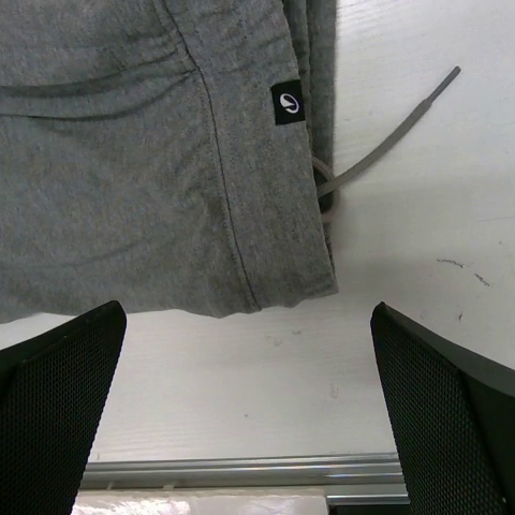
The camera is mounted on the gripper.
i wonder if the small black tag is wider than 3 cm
No
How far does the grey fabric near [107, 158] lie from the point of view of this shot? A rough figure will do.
23 cm from the camera.
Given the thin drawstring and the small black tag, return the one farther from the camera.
The thin drawstring, I'd say.
